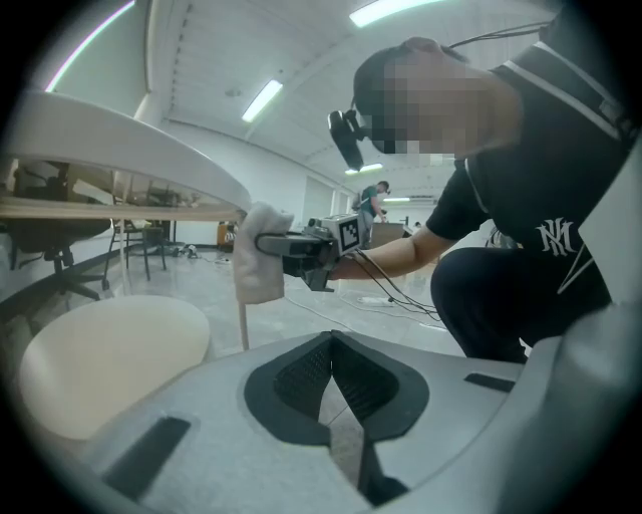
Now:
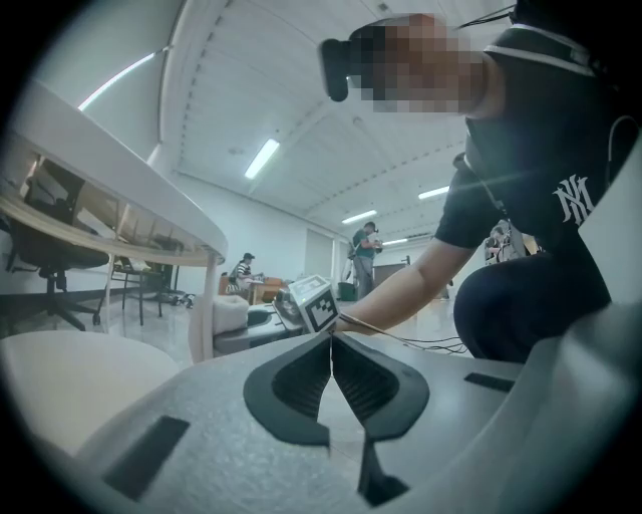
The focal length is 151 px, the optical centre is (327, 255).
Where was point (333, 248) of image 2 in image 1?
[333, 199]
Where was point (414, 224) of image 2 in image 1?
[420, 184]
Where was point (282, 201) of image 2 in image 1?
[282, 146]
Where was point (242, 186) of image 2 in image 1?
[239, 129]
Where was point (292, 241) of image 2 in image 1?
[291, 189]
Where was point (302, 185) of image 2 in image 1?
[305, 129]
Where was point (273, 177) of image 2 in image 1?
[273, 120]
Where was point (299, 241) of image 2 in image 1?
[298, 189]
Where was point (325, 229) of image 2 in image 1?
[326, 178]
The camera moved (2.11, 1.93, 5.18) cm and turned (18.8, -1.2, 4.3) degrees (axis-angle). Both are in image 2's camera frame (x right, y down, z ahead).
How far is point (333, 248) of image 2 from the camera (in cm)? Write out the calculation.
Same point in image 1: (333, 199)
Lens distortion: small
Without the rotation = (333, 199) rotated by (-18.8, 1.2, -4.3) degrees = (334, 250)
Parallax in y = 250 - 248 = 2 px, too small to triangulate
Depth by eye ≈ 603.2 cm
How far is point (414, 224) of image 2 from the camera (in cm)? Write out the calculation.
Same point in image 1: (420, 184)
Lens distortion: too large to triangulate
Depth by eye ≈ 539.1 cm
